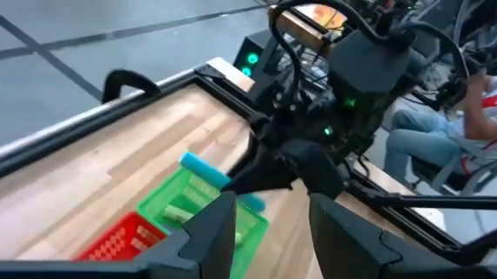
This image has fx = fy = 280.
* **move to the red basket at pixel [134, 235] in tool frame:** 0.156 m left / 0.150 m down / 0.192 m forward
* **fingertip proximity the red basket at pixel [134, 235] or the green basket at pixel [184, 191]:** the red basket
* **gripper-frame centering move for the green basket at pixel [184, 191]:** 0.117 m left / 0.141 m down
